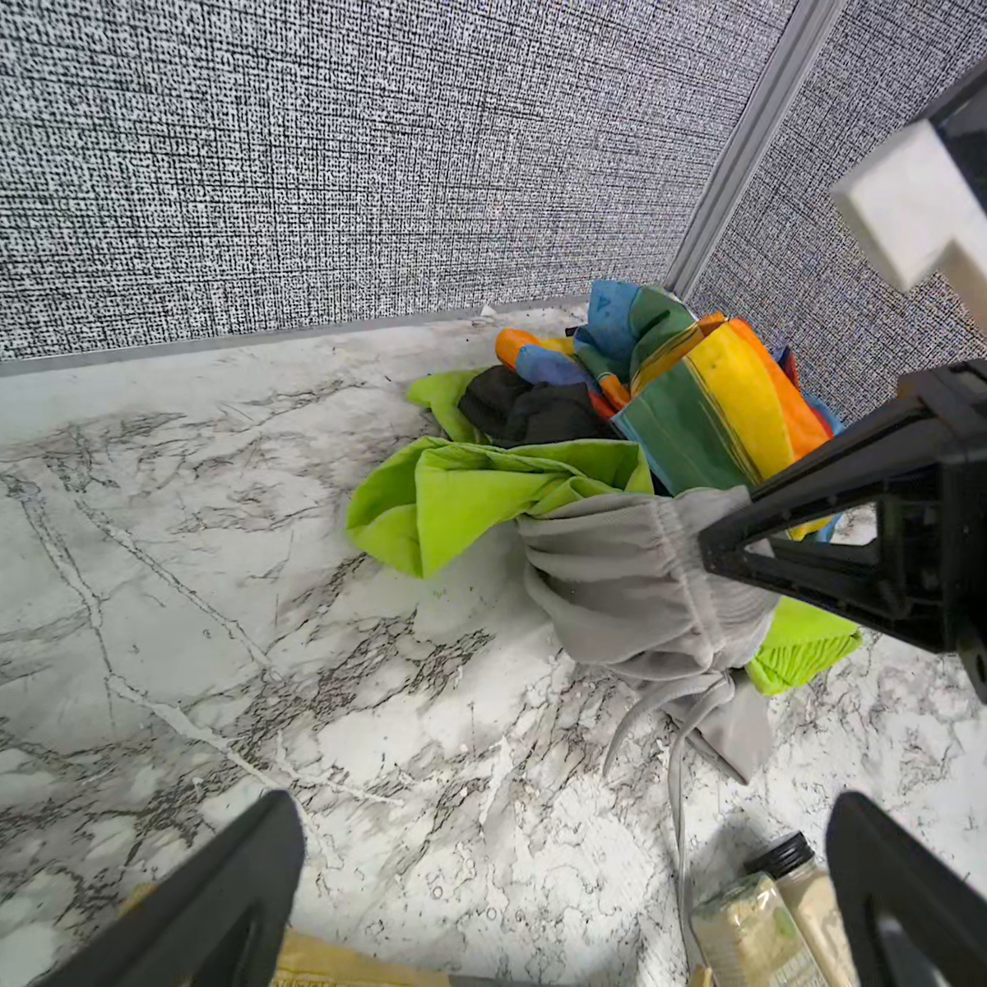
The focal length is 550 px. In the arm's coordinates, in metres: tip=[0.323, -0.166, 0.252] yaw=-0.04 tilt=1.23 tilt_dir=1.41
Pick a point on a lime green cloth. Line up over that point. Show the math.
Lime green cloth: at (444, 491)
Going straight down, the gripper lands at: (390, 967)
Error right in the image: about -0.019 m (measured parallel to the ground, though from here the point appears right of the landing spot)
Error up in the image: about 0.186 m
Image right, in the arm's axes = (cos(yaw), sin(yaw)) = (cos(-0.04), sin(-0.04)) = (0.999, -0.040)
Image up, in the arm's axes = (-sin(yaw), cos(yaw)) = (0.040, 0.999)
Move = error right * image right + error up * image up = -0.019 * (0.999, -0.040) + 0.186 * (0.040, 0.999) = (-0.012, 0.187) m
New position = tip + move = (0.323, -0.166) + (-0.012, 0.187) = (0.311, 0.021) m
Length of the move = sqrt((-0.012)^2 + 0.187^2) = 0.187 m
Already lined up (within 0.02 m)? 0.187 >= 0.02, so no
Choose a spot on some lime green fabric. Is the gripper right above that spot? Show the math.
Lime green fabric: at (433, 392)
Going straight down, the gripper lands at: (390, 967)
Error right in the image: about -0.037 m (measured parallel to the ground, though from here the point appears right of the landing spot)
Error up in the image: about 0.359 m
Image right, in the arm's axes = (cos(yaw), sin(yaw)) = (cos(-0.04), sin(-0.04)) = (0.999, -0.040)
Image up, in the arm's axes = (-sin(yaw), cos(yaw)) = (0.040, 0.999)
Move = error right * image right + error up * image up = -0.037 * (0.999, -0.040) + 0.359 * (0.040, 0.999) = (-0.023, 0.360) m
New position = tip + move = (0.323, -0.166) + (-0.023, 0.360) = (0.300, 0.194) m
Length of the move = sqrt((-0.023)^2 + 0.360^2) = 0.361 m
Lined up (within 0.02 m)? 0.361 >= 0.02, so no
